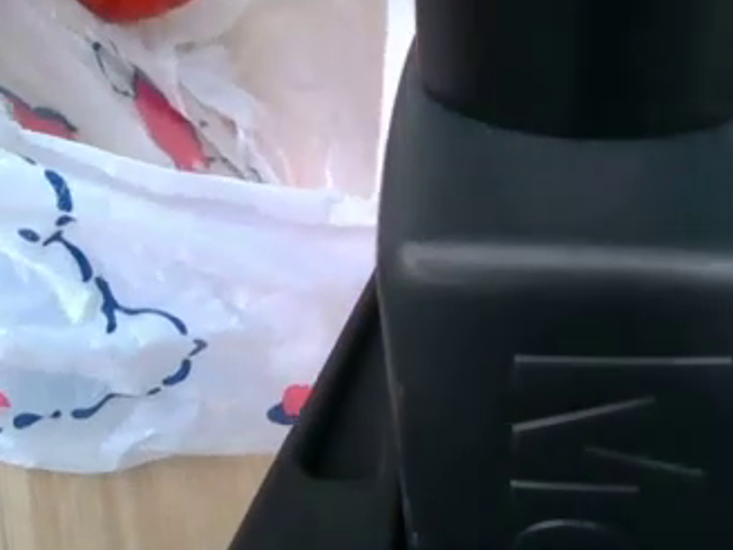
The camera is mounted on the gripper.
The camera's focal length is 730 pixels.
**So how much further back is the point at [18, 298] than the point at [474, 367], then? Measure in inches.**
about 3.7 inches

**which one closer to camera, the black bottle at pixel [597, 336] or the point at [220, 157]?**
the black bottle at pixel [597, 336]

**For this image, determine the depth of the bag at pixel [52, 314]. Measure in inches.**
about 6.0 inches

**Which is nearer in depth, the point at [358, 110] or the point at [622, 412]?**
the point at [622, 412]

